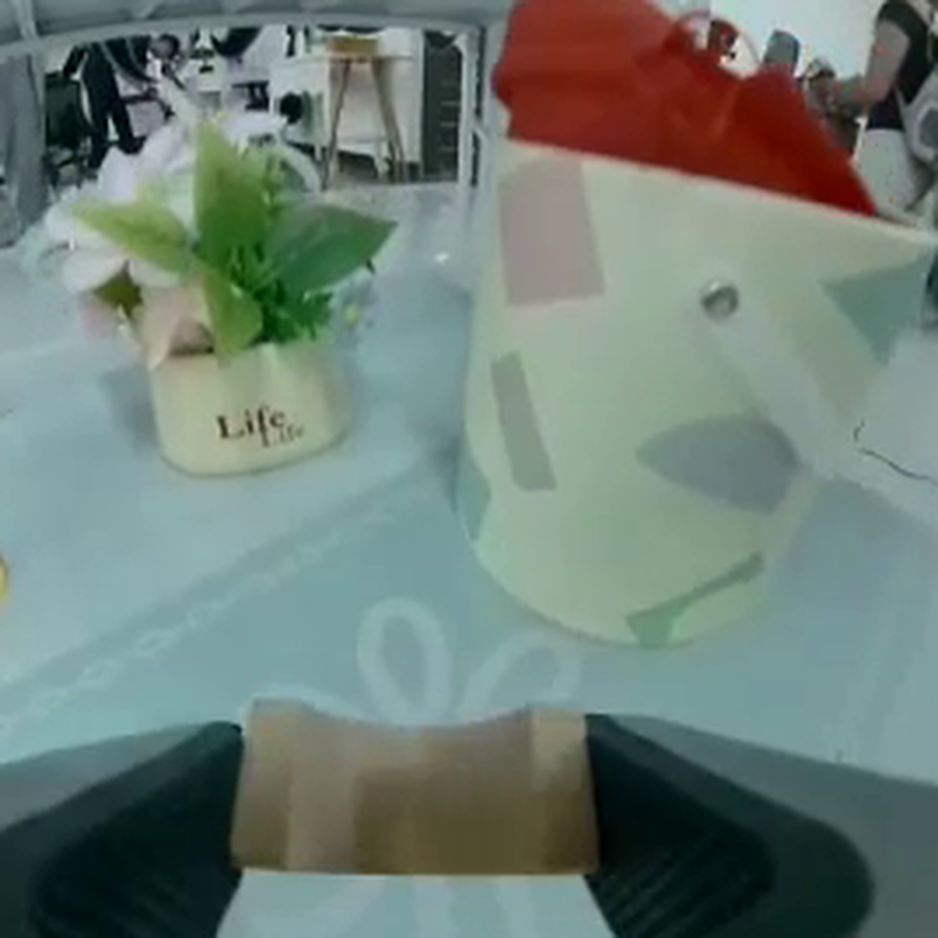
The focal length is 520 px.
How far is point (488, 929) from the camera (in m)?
0.139
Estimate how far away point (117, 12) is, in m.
0.651
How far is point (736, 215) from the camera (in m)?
0.116
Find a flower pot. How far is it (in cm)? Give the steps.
Pixel: (267, 404)
Endpoints: (159, 422), (339, 396)
Size in the image = √((339 - 159)² + (422 - 396)²) = 182 px
Actual size ≈ 10.9 cm
Distance from the camera = focal length · actual size / size in the image = 520 · 10.9 / 182 = 31.1 cm
